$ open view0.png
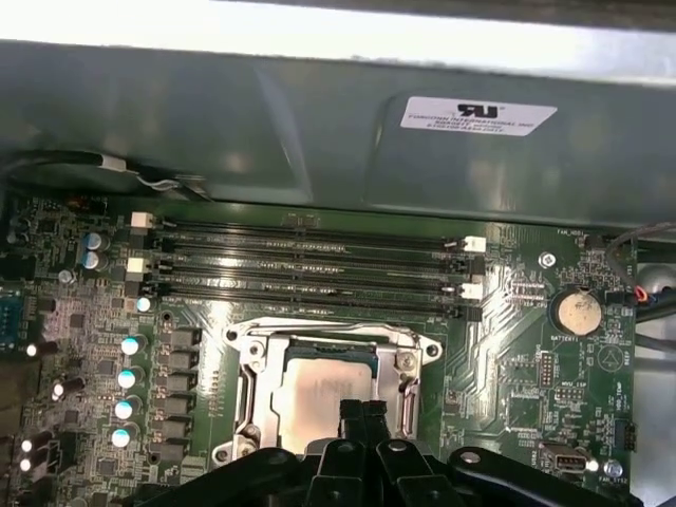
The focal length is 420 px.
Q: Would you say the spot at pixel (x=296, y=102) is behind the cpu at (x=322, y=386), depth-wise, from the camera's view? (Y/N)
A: N
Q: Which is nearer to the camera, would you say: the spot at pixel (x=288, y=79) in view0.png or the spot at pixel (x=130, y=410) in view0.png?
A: spot at pixel (x=288, y=79) in view0.png
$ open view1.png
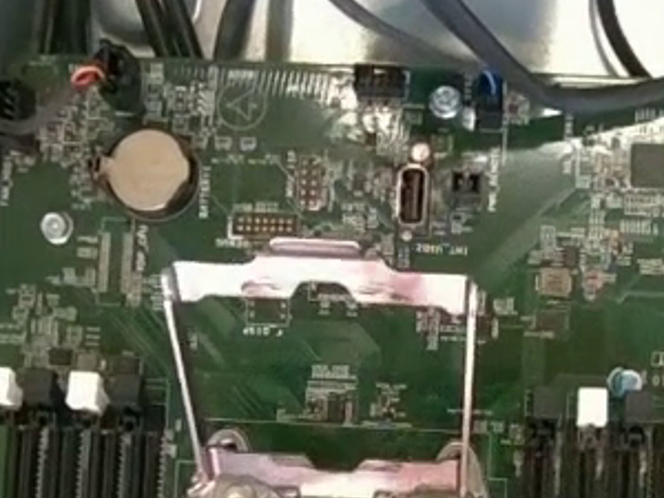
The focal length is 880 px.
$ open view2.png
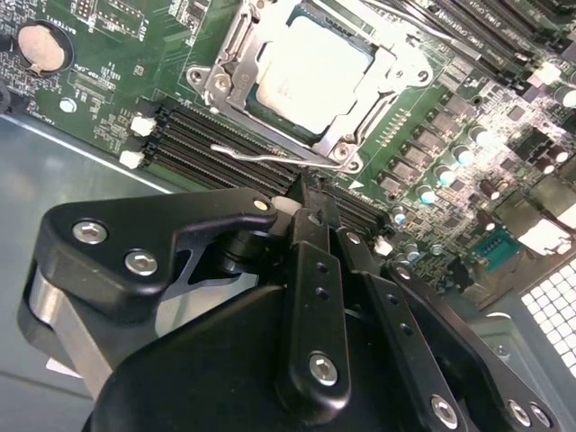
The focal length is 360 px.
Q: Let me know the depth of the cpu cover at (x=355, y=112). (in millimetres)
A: 175
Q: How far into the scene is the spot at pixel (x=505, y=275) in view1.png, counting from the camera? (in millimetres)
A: 211
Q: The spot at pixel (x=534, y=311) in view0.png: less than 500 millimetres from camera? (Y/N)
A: Y
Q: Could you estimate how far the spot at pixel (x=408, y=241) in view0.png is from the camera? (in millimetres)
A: 197
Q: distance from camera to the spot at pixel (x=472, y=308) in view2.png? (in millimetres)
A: 223
